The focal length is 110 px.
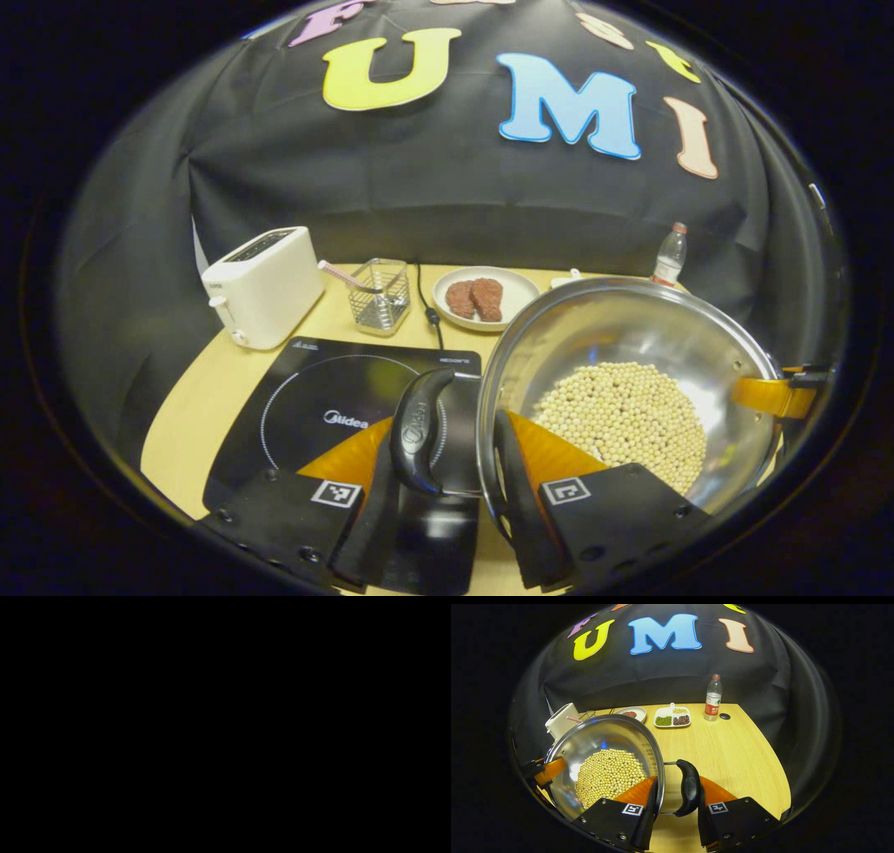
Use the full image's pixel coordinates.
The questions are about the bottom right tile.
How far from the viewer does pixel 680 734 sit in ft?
1.37

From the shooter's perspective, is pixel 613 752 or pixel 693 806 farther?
pixel 613 752

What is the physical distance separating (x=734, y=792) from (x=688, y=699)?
53.7cm

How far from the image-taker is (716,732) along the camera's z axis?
1.322 feet

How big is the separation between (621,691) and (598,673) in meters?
0.20

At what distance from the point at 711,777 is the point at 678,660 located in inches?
21.77

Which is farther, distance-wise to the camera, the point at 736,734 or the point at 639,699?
the point at 639,699

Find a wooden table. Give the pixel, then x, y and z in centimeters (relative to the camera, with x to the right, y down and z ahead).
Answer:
[727,742], at (19.1, 4.5, 35.5)

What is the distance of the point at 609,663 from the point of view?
16.58 inches

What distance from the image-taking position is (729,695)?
1.795ft

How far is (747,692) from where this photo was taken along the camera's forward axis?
511 mm

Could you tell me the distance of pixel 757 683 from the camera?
1.488 ft

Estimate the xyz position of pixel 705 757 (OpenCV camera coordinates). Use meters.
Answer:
(0.099, 0.091, 0.318)

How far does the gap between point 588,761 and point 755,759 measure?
458 mm

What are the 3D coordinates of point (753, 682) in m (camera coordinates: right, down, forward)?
(0.456, -0.314, 0.458)

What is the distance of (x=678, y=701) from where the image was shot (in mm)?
600

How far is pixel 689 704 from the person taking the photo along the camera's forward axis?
0.60 meters

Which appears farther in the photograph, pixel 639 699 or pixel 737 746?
pixel 639 699
